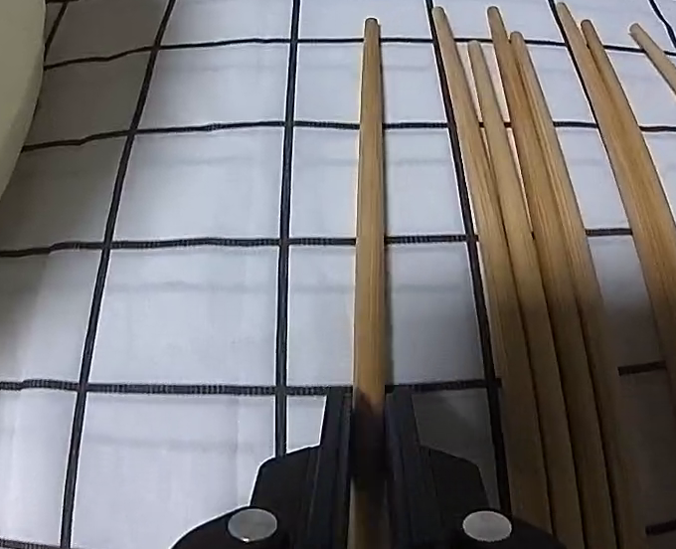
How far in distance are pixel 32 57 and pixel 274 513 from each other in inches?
5.71

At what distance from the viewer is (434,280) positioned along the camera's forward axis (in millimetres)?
146

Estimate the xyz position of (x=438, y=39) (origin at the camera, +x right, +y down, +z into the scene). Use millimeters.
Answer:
(33, -77, 188)

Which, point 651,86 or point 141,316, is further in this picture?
point 651,86

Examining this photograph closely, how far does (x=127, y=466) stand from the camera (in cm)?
12.4

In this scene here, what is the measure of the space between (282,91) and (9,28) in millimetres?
83

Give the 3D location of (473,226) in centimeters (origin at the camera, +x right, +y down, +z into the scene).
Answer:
(3.5, -1.2, 15.4)

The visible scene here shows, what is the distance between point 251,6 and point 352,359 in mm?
134

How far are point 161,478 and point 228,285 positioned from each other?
0.049m

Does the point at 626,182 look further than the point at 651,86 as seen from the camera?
No

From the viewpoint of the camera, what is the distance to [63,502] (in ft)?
0.392

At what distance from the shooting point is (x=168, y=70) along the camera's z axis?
18.5cm

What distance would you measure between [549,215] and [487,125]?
0.034 metres

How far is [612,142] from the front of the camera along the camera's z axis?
0.539 feet

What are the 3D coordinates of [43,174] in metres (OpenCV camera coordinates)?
(-0.088, -0.029, 0.165)

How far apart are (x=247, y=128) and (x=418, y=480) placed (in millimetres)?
116

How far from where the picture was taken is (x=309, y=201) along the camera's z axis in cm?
15.8

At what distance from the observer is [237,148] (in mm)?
167

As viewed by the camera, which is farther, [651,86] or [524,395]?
[651,86]

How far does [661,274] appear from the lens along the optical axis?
14.3 cm

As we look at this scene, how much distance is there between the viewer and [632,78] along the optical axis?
7.15 inches

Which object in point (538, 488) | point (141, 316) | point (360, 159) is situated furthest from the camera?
point (360, 159)

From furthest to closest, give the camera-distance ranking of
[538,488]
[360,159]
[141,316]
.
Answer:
[360,159] → [141,316] → [538,488]
